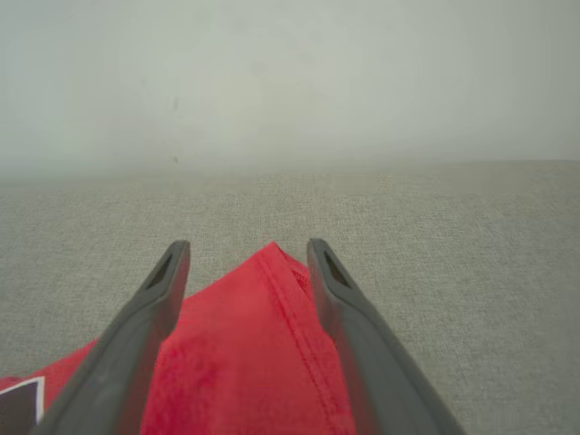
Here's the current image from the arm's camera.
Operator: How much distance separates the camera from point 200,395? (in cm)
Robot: Roughly 15.9 cm from the viewpoint.
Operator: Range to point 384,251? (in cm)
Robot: Roughly 24.3 cm from the viewpoint.
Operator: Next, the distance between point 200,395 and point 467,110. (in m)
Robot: That's roughly 0.458 m.
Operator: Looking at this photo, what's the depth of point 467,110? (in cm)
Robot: I'd say 41.9 cm.
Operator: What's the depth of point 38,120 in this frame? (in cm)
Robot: The camera is 36.4 cm from point 38,120.
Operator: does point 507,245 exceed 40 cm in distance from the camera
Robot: No.
